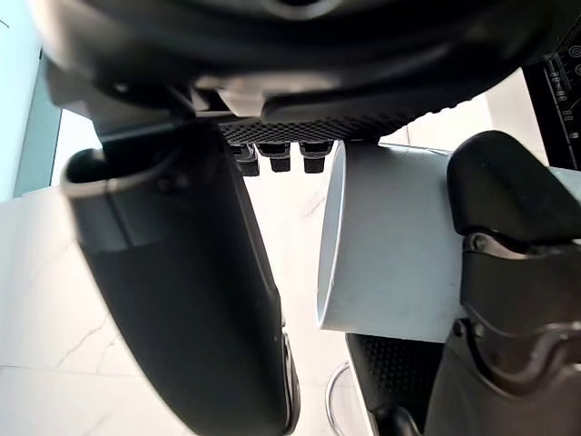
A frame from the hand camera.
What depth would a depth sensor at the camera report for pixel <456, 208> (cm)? 9.2 cm
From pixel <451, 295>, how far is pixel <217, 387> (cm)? 7.8 cm
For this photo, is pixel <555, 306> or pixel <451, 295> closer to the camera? pixel <555, 306>
